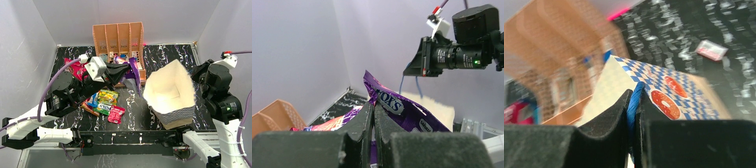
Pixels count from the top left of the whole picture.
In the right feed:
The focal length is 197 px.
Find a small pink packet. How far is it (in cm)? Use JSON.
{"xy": [711, 50], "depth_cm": 52.8}
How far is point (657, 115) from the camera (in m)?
0.093
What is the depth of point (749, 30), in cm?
51.3
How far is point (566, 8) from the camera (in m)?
0.584
